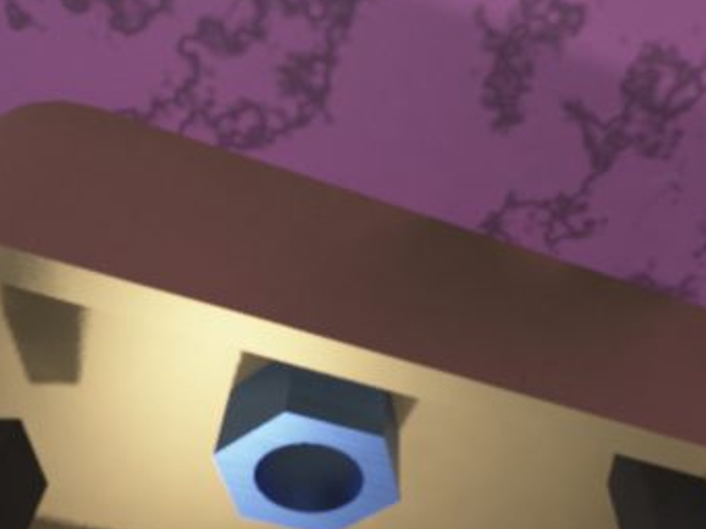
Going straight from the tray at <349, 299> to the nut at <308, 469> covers 0.052 m.
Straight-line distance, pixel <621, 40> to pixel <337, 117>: 0.037 m.
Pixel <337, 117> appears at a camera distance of 0.097 m.
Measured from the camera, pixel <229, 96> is 0.096 m away.
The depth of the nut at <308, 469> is 0.128 m.
